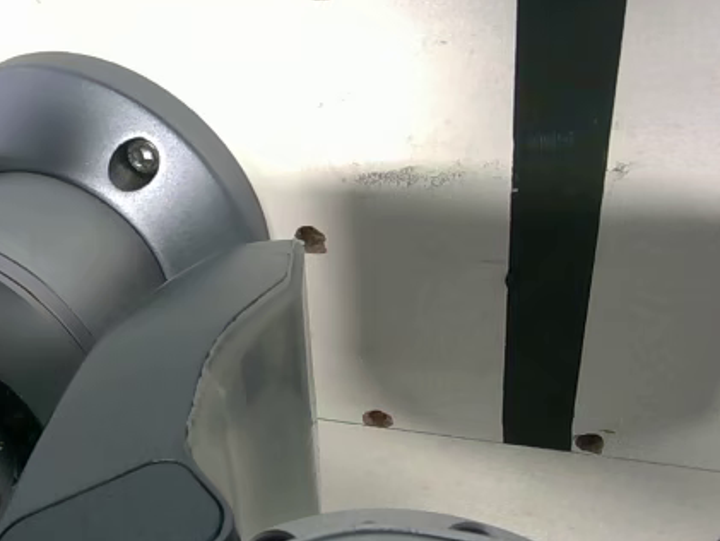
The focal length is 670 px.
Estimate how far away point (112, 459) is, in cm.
7.6
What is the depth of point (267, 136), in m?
0.168
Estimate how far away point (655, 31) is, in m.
0.128
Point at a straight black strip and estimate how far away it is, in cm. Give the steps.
Pixel: (558, 154)
Edge pixels: (513, 164), (605, 175)
Apparent size = sqrt((605 - 513)^2 + (175 - 164)^2) = 93 px
Physical size ≈ 2.0 cm
Depth = focal length * physical size / apparent size = 670 * 2.0 / 93 = 14.4 cm
